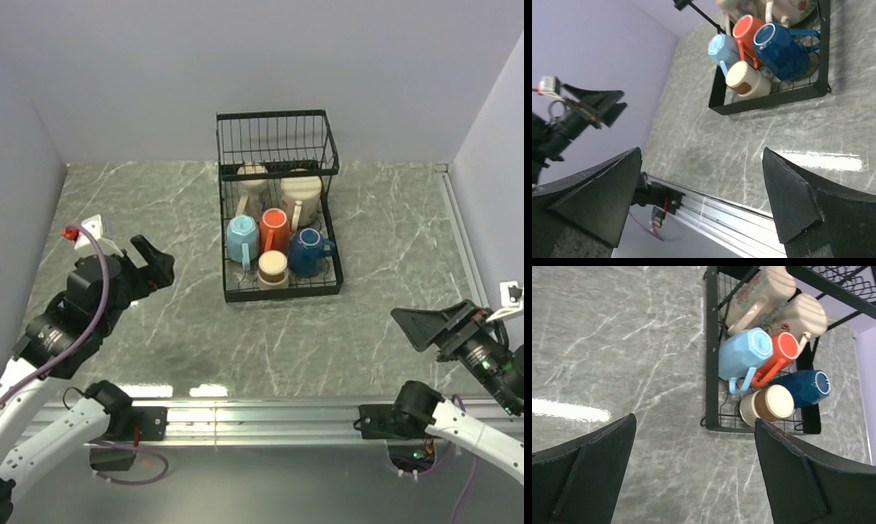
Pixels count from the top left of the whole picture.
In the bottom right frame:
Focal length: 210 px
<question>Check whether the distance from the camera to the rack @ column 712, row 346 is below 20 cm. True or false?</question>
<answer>false</answer>
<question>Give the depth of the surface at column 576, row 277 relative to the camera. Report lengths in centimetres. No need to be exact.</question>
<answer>39 cm</answer>
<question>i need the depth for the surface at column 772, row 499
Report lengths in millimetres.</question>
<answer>109 mm</answer>
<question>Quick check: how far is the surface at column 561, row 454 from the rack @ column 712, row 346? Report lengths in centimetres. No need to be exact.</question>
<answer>38 cm</answer>
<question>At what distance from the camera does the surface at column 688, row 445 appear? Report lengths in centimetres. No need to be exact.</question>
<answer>41 cm</answer>
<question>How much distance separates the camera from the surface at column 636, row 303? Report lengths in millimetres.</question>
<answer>429 mm</answer>
